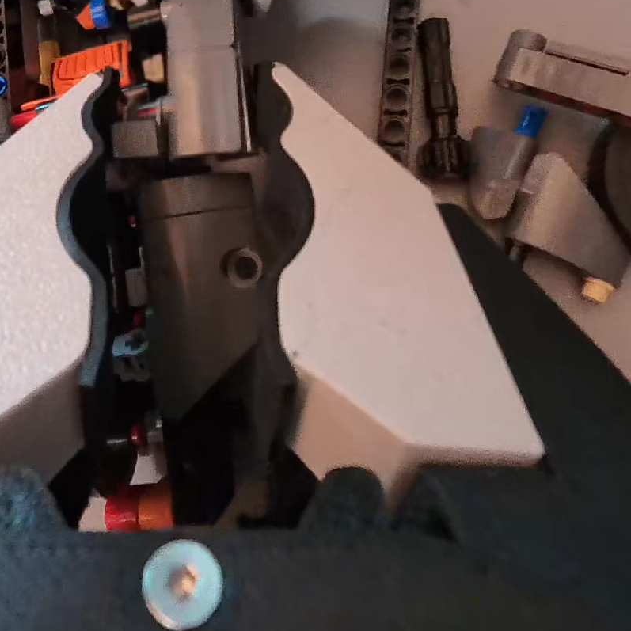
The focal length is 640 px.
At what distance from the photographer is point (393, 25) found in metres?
0.157

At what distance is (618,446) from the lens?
0.247 feet

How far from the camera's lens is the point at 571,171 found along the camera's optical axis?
15.1cm

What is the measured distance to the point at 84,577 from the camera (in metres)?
0.054

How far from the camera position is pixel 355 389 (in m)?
0.074

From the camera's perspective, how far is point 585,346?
3.28 inches

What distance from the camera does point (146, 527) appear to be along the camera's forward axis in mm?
139

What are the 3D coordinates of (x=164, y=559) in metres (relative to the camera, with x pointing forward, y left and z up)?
(0.057, 0.013, -0.019)

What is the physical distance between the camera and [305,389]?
74 millimetres

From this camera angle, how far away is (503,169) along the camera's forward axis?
0.155 meters
